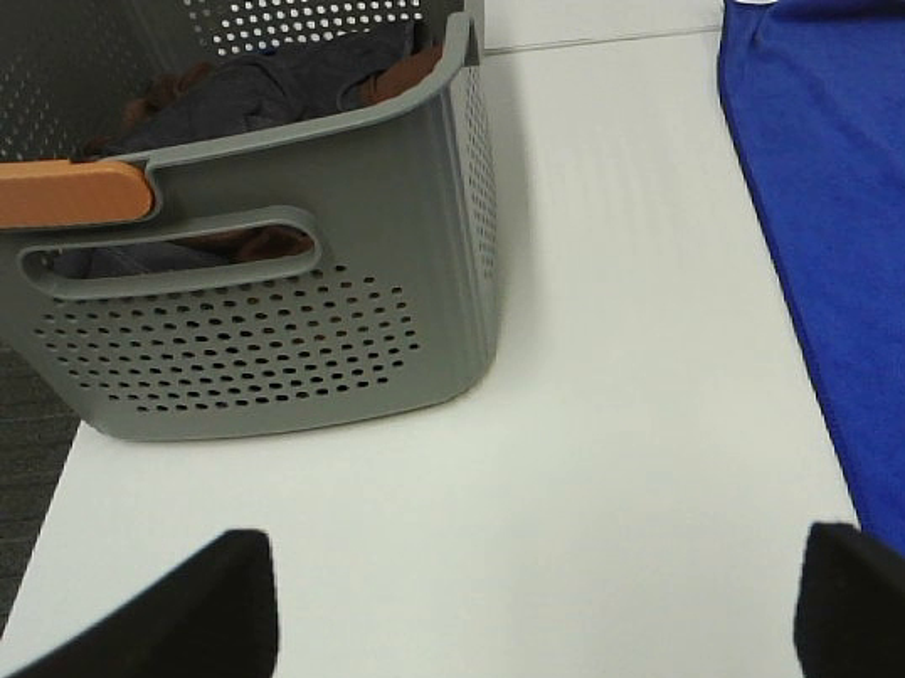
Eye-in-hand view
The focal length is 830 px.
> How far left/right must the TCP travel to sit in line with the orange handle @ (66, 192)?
Measured left/right from the fingertips, the orange handle @ (66, 192) sits 16.7 centimetres to the left.
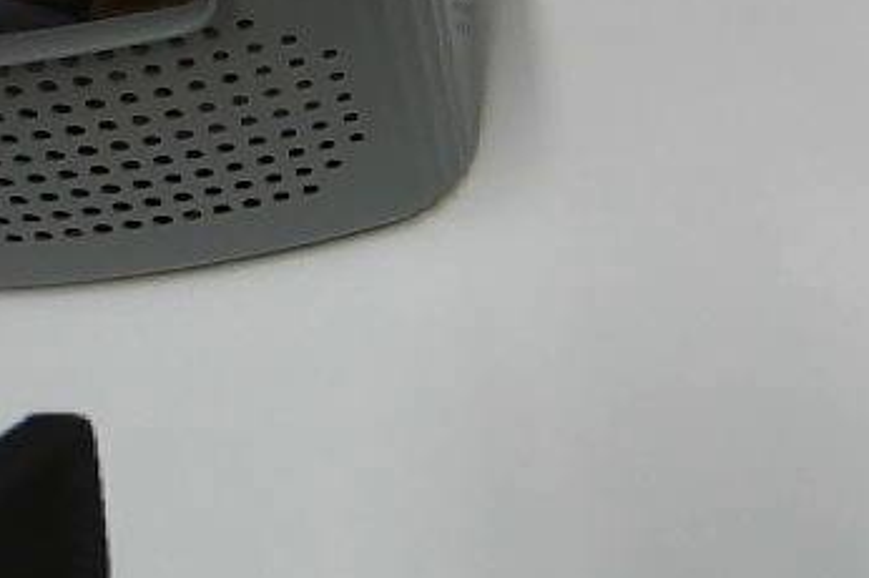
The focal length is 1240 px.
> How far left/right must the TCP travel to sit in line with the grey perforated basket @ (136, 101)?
Measured left/right from the fingertips, the grey perforated basket @ (136, 101) sits 11.0 centimetres to the left.
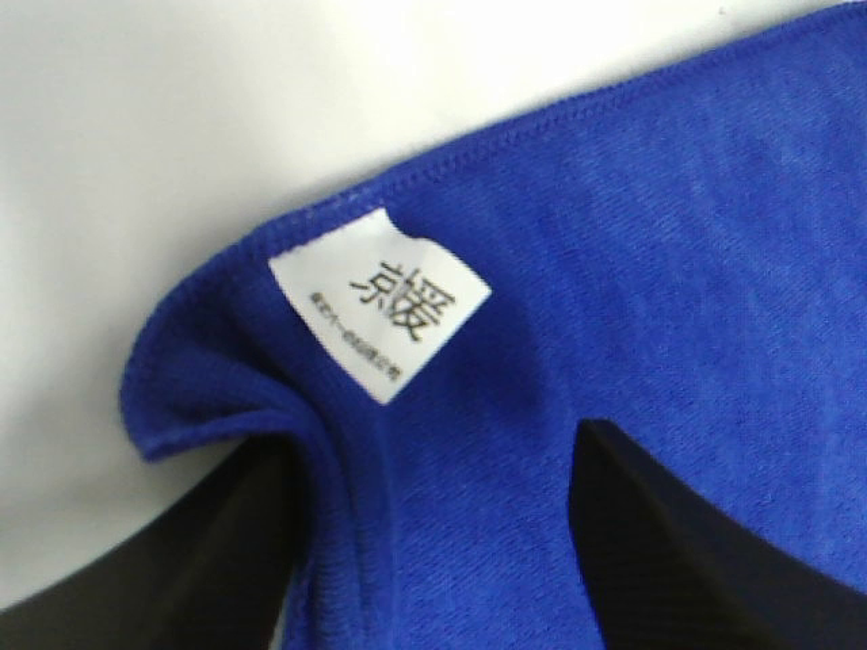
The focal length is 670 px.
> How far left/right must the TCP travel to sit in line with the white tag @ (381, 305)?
Measured left/right from the fingertips, the white tag @ (381, 305) sits 0.9 centimetres to the left.
